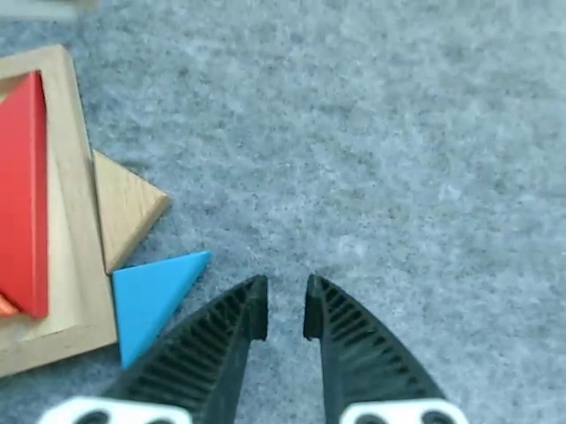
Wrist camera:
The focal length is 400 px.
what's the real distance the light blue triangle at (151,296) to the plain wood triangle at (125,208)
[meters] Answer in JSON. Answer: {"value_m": 0.033}
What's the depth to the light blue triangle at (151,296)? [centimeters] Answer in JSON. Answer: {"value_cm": 13.5}
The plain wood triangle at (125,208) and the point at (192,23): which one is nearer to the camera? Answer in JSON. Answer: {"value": "plain wood triangle at (125,208)"}
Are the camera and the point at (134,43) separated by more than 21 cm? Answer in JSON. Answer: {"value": false}
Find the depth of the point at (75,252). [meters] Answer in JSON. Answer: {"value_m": 0.140}
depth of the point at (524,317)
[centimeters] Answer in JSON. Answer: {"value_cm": 14.2}
